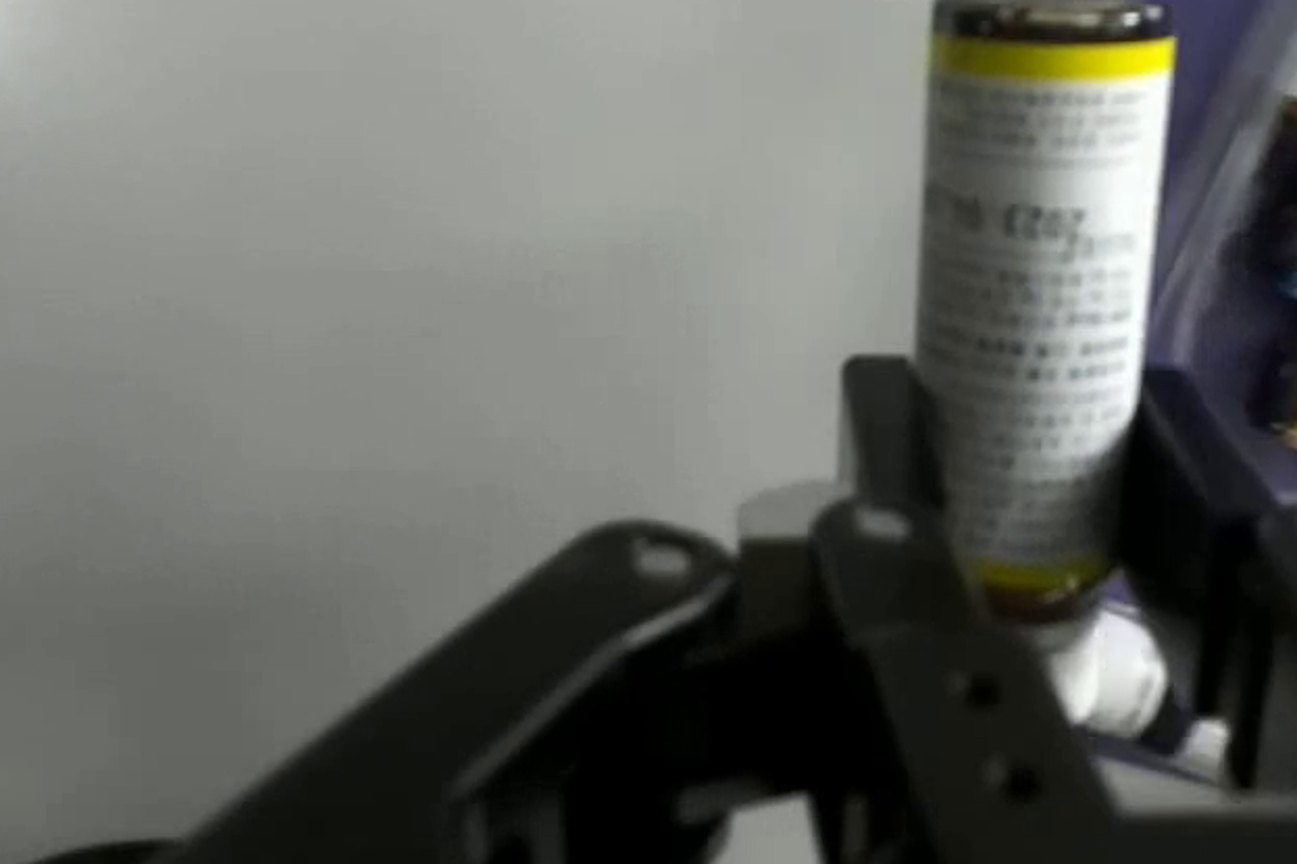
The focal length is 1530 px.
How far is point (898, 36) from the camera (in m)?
0.264
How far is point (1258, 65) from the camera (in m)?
0.254
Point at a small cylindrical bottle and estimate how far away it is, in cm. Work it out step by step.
Position in the image: (1046, 248)
Edge pixels: (918, 289), (1148, 308)
Size in pixels = √((1148 - 918)² + (308 - 289)²) = 231 px
Actual size ≈ 2.3 cm
Distance from the camera = focal length · actual size / size in pixels = 1530 · 2.3 / 231 = 15.2 cm
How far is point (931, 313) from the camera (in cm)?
15.8
